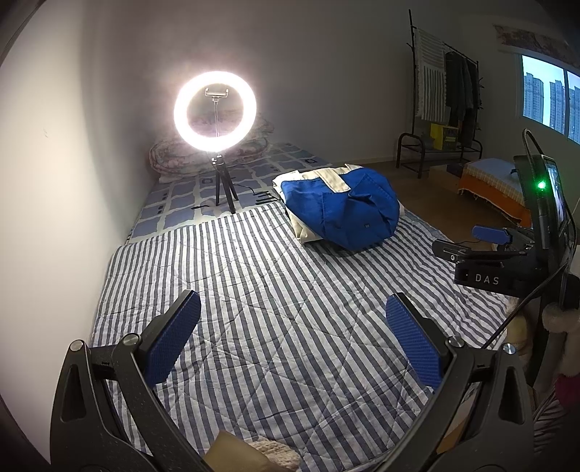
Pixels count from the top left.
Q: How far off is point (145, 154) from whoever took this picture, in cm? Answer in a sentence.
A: In this image, the depth of point (145, 154) is roughly 101.4cm.
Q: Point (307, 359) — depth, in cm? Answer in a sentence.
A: The distance from the camera to point (307, 359) is 32.7cm.
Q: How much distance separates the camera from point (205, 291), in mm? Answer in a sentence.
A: Point (205, 291) has a depth from the camera of 462mm.
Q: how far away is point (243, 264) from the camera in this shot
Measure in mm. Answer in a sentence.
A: Point (243, 264) has a depth from the camera of 530mm.
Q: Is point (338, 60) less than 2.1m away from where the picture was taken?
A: Yep.
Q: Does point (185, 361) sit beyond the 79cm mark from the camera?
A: Nope.
